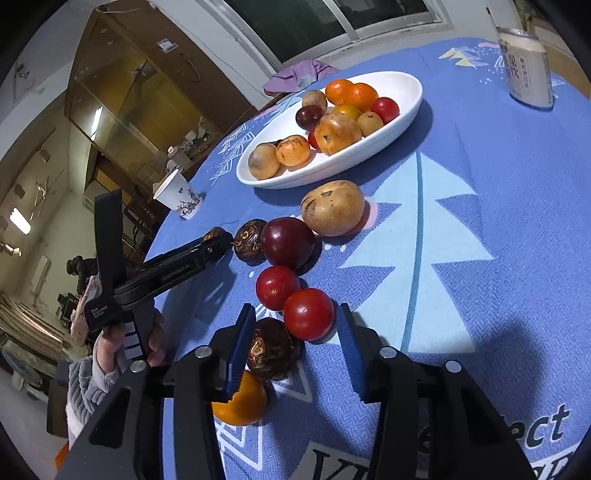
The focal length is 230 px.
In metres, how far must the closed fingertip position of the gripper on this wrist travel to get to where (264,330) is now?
0.024

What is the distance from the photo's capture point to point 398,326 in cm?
11.1

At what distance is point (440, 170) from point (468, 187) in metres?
0.029

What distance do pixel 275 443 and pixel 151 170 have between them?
205.6 cm

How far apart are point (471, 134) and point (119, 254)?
326 mm

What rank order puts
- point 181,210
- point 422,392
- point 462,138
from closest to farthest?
point 422,392 < point 462,138 < point 181,210

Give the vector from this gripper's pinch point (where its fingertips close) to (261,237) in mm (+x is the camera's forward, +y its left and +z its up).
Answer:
(38, 27, 47)

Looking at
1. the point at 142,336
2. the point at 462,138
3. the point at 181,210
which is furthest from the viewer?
the point at 181,210

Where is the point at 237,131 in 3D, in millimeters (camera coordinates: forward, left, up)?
(610, 183, 368)

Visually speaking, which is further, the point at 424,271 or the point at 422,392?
the point at 424,271

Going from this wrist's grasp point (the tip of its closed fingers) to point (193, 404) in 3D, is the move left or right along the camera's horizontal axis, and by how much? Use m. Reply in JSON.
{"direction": "left", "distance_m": 0.031}

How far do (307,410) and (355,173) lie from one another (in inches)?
7.63

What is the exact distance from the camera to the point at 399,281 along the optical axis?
0.409ft

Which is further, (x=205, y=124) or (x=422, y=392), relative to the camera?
(x=205, y=124)

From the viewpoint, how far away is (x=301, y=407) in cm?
11.3

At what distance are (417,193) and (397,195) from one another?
16 mm

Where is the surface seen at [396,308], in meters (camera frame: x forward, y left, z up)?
(0.117, -0.056, -0.032)

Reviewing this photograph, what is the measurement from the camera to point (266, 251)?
16.3 cm

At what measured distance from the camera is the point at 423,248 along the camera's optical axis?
0.126 metres

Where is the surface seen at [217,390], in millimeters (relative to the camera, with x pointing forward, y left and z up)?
(64, 27, -47)

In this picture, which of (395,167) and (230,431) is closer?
(230,431)

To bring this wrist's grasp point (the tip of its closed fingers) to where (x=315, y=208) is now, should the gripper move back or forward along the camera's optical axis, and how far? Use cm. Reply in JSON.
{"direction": "forward", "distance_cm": 2.1}

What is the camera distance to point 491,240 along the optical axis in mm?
98

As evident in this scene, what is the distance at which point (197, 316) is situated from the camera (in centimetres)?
22.1

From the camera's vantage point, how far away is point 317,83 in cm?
44.5

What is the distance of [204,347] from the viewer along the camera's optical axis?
0.078 m

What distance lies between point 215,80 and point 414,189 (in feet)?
4.804
